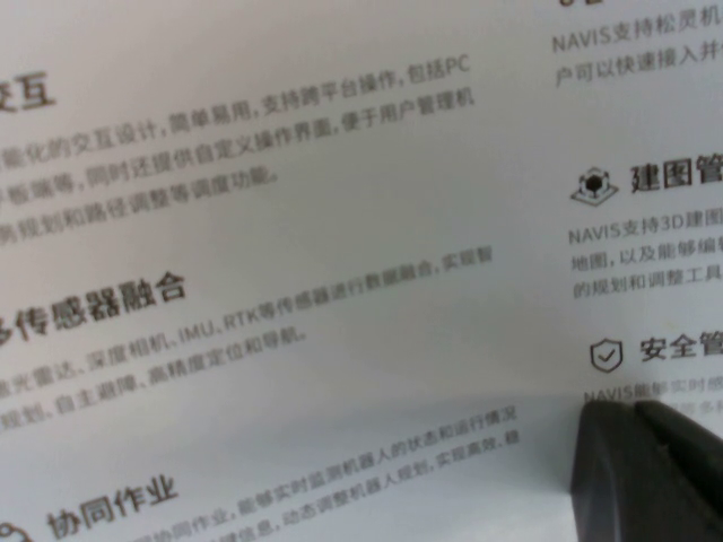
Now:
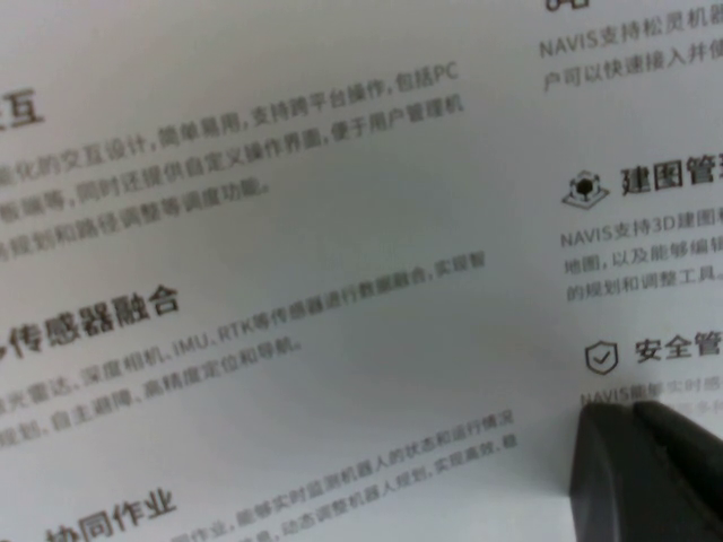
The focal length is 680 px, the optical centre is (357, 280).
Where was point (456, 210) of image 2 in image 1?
[465, 203]
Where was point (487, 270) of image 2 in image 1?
[494, 265]
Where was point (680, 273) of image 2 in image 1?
[687, 272]
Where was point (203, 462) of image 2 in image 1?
[206, 449]
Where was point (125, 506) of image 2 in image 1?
[127, 492]
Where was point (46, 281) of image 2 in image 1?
[54, 265]
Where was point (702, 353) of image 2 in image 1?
[706, 353]
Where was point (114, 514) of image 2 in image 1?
[116, 499]
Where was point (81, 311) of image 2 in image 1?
[88, 295]
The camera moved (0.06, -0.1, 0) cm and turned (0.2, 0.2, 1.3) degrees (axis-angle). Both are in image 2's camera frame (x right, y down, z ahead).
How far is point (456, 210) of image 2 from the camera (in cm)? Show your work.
Match in image 1: (465, 203)
Lens distortion: small
Without the rotation = (465, 203) rotated by (-0.2, -0.2, -1.3) degrees = (461, 203)
Shift in y = 203 - 210 = -7 px, too small to triangulate
Depth ~ 9.8 cm
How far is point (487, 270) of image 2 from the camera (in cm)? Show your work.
Match in image 1: (494, 265)
Lens distortion: small
Without the rotation = (494, 265) rotated by (-0.2, -0.2, -1.3) degrees = (491, 264)
Shift in y = 264 - 270 = -6 px, too small to triangulate
Depth ~ 10.2 cm
